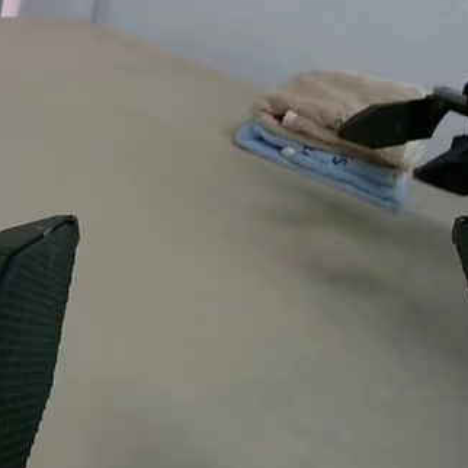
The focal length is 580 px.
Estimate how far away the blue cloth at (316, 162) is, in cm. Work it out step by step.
Real size ~ 16.0 cm
Opposite edges: (235, 135), (406, 193)
Apparent size = sqrt((406 - 235)**2 + (193 - 135)**2) = 181 px
Distance = focal length * real size / apparent size = 580 * 16.0 / 181 = 51.3 cm
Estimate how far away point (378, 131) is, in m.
0.404
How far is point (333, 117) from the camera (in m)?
0.524
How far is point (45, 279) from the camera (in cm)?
8.6
